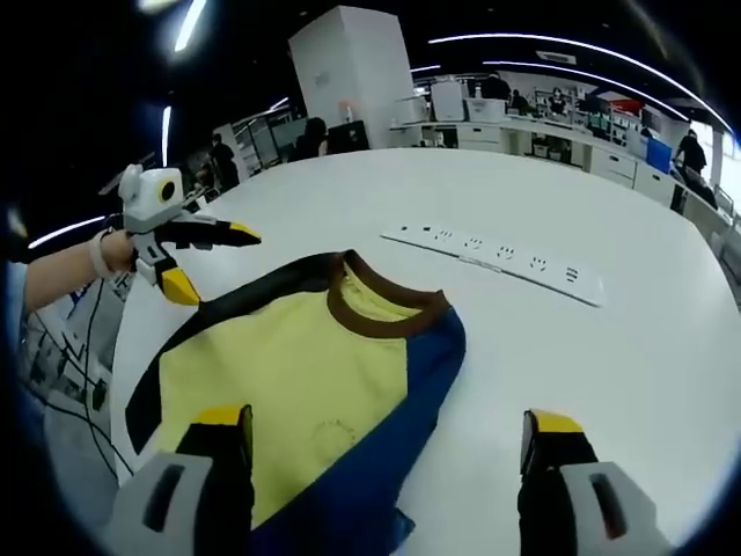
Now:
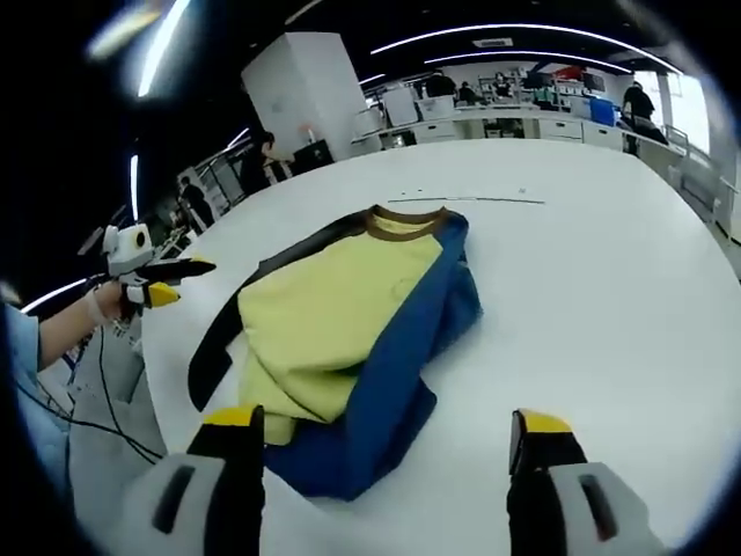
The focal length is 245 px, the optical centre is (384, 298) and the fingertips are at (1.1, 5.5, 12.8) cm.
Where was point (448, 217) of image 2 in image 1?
[439, 316]
